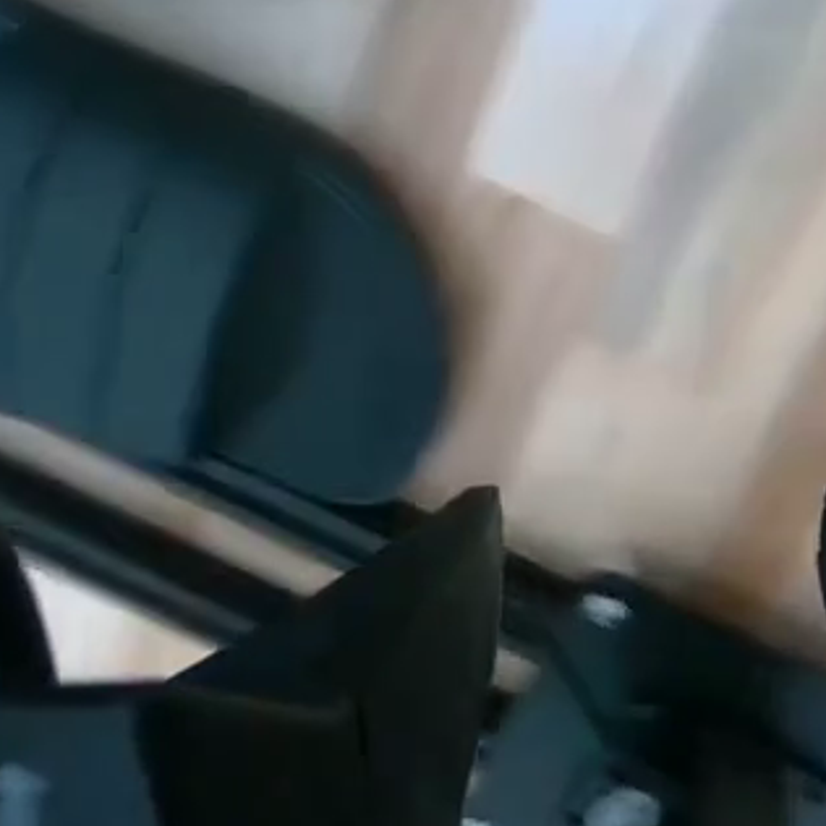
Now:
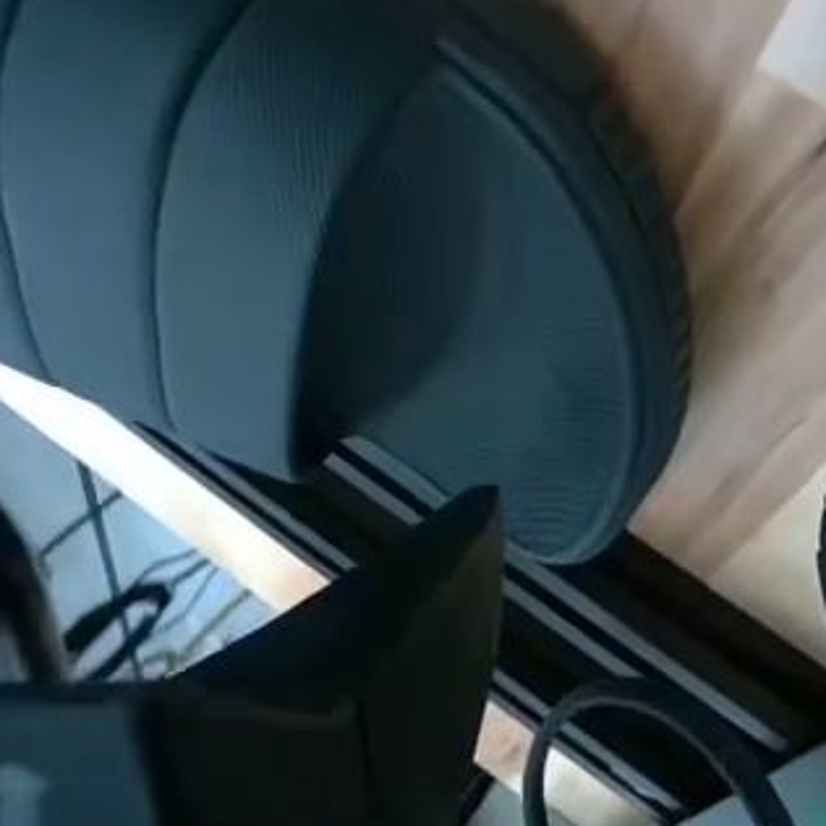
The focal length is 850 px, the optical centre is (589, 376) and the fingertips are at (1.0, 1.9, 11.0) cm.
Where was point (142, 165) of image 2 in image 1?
[111, 256]
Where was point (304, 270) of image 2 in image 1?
[209, 321]
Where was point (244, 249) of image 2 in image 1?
[169, 307]
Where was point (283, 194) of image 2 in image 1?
[197, 273]
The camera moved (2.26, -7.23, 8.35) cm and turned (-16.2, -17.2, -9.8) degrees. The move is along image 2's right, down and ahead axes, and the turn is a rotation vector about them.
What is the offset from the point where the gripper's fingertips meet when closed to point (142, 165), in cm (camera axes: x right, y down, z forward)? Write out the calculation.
In image 1: (111, 256)
Lens distortion: small
Without the rotation = (111, 256) rotated by (16.2, 17.2, 9.8) degrees = (425, -38)
Parallax in x = 425 − 142 = 283 px
Pixels from centre = 425 − 589 = -164 px
Depth = (focal length × move right − pixels from centre × move ahead) ÷ parallax = (850 × 2.26 − (-164) × 8.35) ÷ 283 = (1921 − (-1369.4)) ÷ 283 = 3290.4 ÷ 283 = 11.6 cm
Right of the camera = (x − centre x) × depth ÷ focal length = (142 − 589) × 11.6 ÷ 850 = -6.1 cm
Down from the camera = (y − centre y) × depth ÷ focal length = (165 − 376) × 11.6 ÷ 850 = -2.9 cm
From the fingertips = (right, down, depth) − fingertips = (-6.1, -2.9, 11.6) − (1.0, 1.9, 11.0) = (-7.1, -4.8, 0.6) cm
If I closed now, would that point be between the fingertips? no
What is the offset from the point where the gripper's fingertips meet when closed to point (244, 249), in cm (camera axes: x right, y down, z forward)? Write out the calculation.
In image 1: (169, 307)
Lens distortion: small
Without the rotation = (169, 307) rotated by (16.2, 17.2, 9.8) degrees = (472, 21)
Parallax in x = 472 − 244 = 228 px
Pixels from centre = 472 − 589 = -117 px
Depth = (focal length × move right − pixels from centre × move ahead) ÷ parallax = (850 × 2.26 − (-117) × 8.35) ÷ 228 = (1921 − (-976.95)) ÷ 228 = 2897.95 ÷ 228 = 12.7 cm
Right of the camera = (x − centre x) × depth ÷ focal length = (244 − 589) × 12.7 ÷ 850 = -5.2 cm
Down from the camera = (y − centre y) × depth ÷ focal length = (249 − 376) × 12.7 ÷ 850 = -1.9 cm
From the fingertips = (right, down, depth) − fingertips = (-5.2, -1.9, 12.7) − (1.0, 1.9, 11.0) = (-6.2, -3.8, 1.7) cm
If I closed now, would that point be between the fingertips? no
